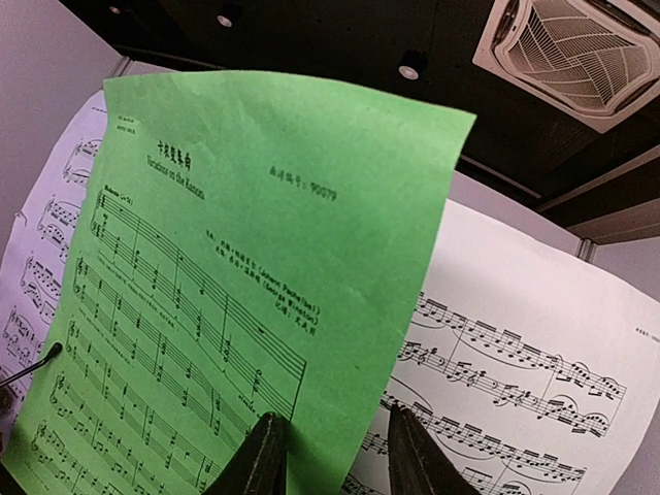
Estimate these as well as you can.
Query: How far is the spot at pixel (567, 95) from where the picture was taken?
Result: ~156 cm
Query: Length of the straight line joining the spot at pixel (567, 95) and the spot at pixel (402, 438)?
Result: ~218 cm
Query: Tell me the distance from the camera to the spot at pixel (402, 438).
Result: ~8 cm
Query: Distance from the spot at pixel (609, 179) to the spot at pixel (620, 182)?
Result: ~22 cm
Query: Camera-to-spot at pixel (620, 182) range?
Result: ~190 cm
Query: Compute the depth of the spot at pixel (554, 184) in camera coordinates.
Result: ~264 cm
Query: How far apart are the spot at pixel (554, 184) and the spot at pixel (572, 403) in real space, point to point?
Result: ~318 cm
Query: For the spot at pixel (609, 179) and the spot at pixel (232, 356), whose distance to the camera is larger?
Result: The spot at pixel (609, 179)
